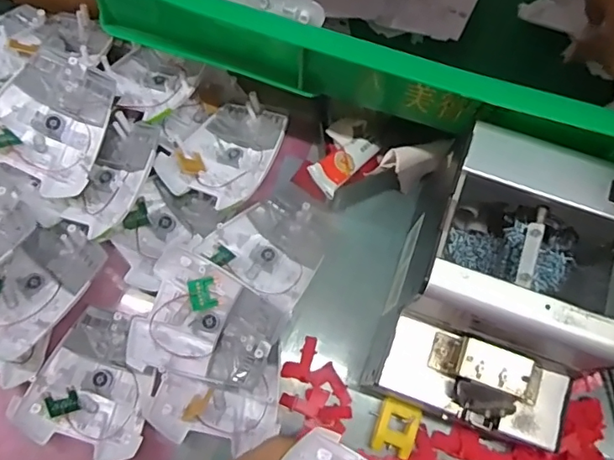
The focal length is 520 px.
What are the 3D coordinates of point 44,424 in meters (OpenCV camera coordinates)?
(-0.201, 0.149, 0.392)

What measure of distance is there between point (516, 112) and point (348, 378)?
0.239 meters

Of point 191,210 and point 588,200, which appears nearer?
point 588,200

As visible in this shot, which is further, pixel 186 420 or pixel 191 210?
pixel 191 210

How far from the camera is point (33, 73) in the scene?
1.372ft

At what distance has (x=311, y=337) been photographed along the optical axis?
0.435 meters

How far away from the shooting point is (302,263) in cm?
44.3

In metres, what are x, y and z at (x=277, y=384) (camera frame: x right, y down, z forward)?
(-0.023, 0.121, 0.405)

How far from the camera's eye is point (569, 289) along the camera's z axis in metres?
0.387

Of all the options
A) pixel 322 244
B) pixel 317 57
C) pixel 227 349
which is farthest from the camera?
pixel 322 244

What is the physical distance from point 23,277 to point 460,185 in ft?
1.119

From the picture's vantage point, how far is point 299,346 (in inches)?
17.04

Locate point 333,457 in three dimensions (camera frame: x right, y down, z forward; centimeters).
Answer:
(1.6, 13.4, 30.5)

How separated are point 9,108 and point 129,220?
0.129 metres

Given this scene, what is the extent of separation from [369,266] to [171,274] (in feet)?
0.548

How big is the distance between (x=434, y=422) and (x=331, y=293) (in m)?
0.133

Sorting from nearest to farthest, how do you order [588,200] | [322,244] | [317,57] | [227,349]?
[588,200] < [317,57] < [227,349] < [322,244]

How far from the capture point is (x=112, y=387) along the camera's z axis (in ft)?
1.347

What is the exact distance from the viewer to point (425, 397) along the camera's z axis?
0.402m

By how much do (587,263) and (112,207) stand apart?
1.177 feet

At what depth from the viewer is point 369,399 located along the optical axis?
0.428 m

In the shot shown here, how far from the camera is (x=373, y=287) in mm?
446
